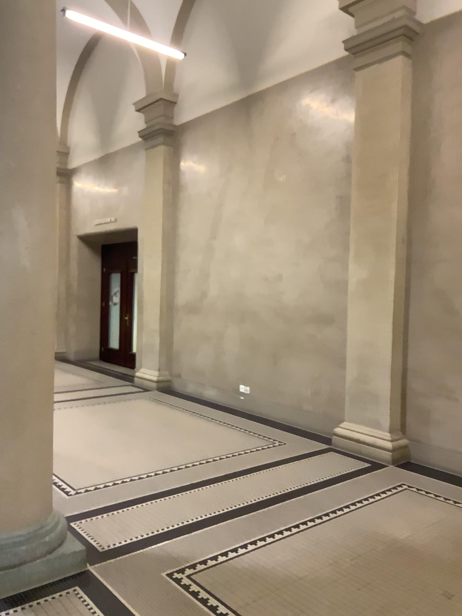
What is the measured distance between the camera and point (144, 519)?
355 centimetres

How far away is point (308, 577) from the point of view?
9.55 feet

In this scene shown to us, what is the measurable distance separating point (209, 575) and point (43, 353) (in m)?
1.56

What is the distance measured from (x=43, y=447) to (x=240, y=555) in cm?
134

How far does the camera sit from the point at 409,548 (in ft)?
10.7

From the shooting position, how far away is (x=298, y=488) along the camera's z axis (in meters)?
4.20

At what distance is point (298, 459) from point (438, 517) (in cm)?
148

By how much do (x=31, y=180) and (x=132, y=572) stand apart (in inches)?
88.4

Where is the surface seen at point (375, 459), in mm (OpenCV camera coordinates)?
(1402, 1528, 4992)

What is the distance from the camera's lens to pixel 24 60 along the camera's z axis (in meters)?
2.76

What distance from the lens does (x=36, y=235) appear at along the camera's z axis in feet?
9.25

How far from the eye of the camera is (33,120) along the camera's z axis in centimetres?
279

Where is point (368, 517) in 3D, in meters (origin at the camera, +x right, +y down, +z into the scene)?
(0.99, 1.54, 3.70)

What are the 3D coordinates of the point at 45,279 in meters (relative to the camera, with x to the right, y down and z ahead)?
(-1.03, -0.12, 2.88)

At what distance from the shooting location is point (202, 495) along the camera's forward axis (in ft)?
13.1

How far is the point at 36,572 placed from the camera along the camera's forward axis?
2787 millimetres
